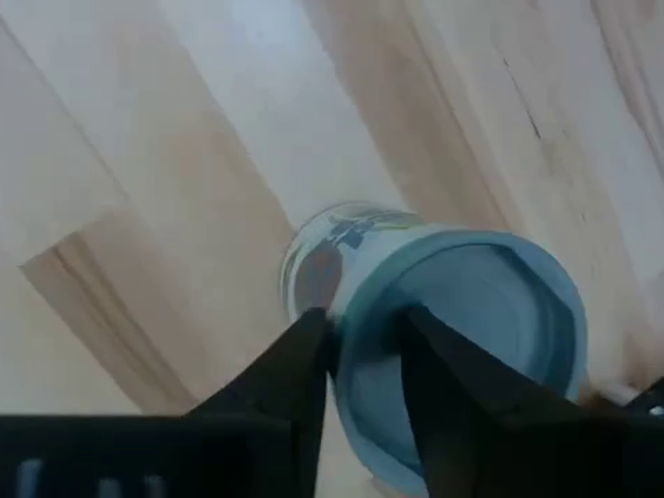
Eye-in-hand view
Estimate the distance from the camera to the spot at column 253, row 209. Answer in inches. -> 6.3 inches
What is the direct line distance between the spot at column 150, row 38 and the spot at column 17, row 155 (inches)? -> 2.2 inches
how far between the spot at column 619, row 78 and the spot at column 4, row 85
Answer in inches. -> 8.9 inches
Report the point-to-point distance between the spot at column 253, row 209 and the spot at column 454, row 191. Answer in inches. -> 3.1 inches
